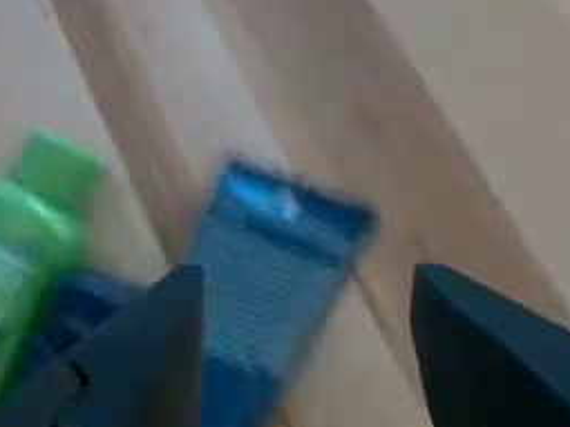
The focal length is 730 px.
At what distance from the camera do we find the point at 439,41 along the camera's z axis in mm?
202

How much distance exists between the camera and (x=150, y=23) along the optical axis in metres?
0.222

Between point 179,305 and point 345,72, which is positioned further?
point 345,72

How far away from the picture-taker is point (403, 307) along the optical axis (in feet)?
0.627

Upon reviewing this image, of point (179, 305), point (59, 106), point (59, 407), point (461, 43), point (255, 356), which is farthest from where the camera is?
point (59, 106)

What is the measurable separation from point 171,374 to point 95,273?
5.02 inches

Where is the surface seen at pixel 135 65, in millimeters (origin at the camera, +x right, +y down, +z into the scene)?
(-47, -46, 220)

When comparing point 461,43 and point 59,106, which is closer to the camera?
point 461,43

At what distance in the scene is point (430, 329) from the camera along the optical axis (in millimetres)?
99

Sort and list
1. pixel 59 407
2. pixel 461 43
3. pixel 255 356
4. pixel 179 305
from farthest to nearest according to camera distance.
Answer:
pixel 461 43, pixel 255 356, pixel 179 305, pixel 59 407

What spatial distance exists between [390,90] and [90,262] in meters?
0.099

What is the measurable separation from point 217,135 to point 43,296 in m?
0.066

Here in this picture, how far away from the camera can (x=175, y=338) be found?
80 mm

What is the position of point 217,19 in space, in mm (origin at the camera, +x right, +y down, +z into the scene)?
(-21, -60, 217)

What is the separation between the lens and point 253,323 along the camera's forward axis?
18.4cm

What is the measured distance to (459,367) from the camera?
0.295 feet

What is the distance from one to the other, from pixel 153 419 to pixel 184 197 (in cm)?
14.1

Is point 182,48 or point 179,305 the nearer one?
point 179,305

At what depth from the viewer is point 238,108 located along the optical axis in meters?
0.211

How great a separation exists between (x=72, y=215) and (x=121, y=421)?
0.147 meters

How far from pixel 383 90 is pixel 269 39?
3.8 centimetres

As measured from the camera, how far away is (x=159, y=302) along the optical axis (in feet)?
0.288

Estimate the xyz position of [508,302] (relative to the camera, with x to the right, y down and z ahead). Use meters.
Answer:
(0.027, 0.011, 0.092)
